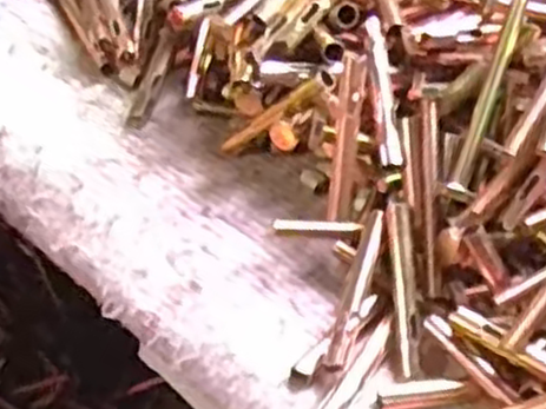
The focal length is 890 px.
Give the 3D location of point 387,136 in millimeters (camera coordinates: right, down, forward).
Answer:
(59, -35, 452)

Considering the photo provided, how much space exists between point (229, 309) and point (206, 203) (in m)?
0.073

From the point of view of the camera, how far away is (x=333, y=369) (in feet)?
1.367

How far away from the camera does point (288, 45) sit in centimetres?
47.9

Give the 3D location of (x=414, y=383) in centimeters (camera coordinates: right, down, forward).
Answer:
(7.0, 8.8, 43.1)

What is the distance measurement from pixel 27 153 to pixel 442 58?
0.803ft

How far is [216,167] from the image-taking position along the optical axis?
1.699ft

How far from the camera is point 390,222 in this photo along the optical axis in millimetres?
445

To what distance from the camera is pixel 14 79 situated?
0.559 meters

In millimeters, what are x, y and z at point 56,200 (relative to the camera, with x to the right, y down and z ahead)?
(-122, -2, 508)

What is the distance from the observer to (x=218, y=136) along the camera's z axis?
1.745 feet

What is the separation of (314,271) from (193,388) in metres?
0.087

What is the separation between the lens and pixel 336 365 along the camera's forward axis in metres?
0.417

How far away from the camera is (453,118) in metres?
0.461

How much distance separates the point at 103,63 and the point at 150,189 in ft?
0.336

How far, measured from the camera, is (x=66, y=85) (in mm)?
560

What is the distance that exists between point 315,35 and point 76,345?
0.525m

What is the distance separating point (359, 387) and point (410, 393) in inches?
1.14
